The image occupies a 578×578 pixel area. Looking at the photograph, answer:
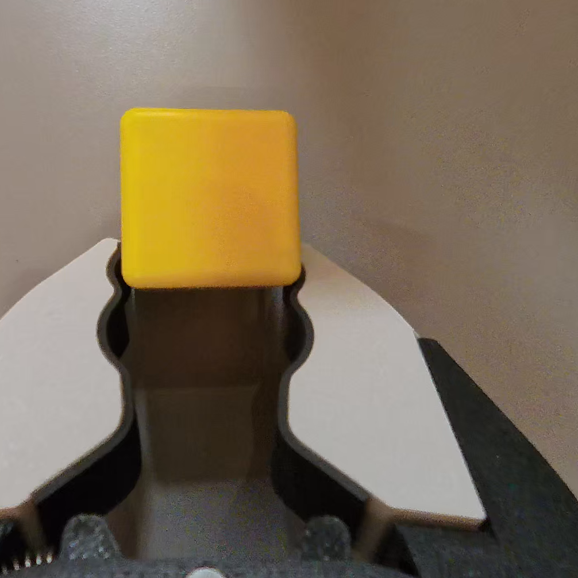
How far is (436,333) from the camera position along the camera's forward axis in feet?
0.53

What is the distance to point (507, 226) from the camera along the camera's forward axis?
17.6cm

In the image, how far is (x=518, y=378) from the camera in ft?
0.55

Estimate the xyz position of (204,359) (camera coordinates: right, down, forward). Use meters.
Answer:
(-0.027, 0.022, 0.140)

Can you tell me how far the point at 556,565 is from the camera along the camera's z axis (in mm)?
63

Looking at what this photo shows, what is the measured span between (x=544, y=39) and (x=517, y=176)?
0.06 meters

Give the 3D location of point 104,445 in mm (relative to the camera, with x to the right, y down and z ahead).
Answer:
(-29, 24, 67)

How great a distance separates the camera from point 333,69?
170mm

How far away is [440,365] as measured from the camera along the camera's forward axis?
0.301ft

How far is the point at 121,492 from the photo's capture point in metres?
0.07

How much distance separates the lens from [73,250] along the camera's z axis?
135 millimetres

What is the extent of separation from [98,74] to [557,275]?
172 millimetres

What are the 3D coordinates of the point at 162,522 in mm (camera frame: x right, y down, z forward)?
(-37, 67, 129)

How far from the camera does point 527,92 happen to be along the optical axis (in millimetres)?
189
